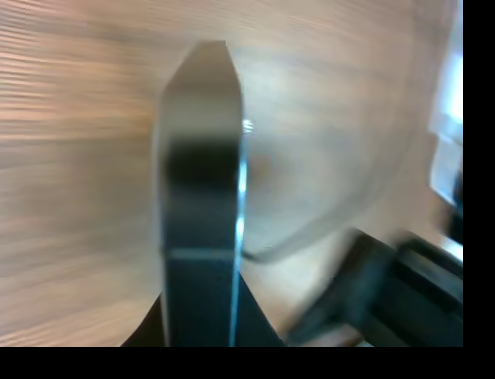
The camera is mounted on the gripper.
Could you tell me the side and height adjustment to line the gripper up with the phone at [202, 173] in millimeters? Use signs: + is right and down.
[+0, -50]

